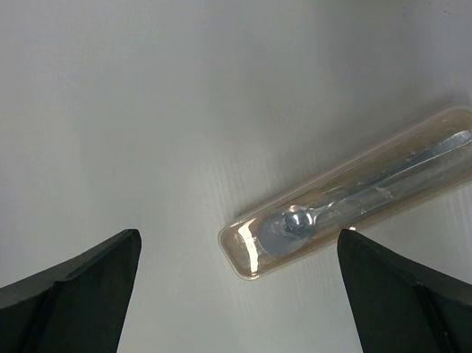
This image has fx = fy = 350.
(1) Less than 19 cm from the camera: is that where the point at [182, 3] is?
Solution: Nope.
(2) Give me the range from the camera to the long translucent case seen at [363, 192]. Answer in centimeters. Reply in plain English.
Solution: Measured from the camera, the long translucent case seen at [363, 192] is 25.3 cm away.
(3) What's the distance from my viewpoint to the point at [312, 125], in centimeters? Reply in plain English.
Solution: The distance between the lens and the point at [312, 125] is 26.7 cm.
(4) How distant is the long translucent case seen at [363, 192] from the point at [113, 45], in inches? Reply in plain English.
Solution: A string stretched from the point at [113, 45] to the long translucent case seen at [363, 192] would measure 9.5 in.
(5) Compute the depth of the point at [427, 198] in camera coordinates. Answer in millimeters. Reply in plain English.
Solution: The camera is separated from the point at [427, 198] by 242 mm.
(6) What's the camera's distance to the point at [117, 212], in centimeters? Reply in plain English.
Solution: Seen from the camera, the point at [117, 212] lies at a depth of 34.0 cm.
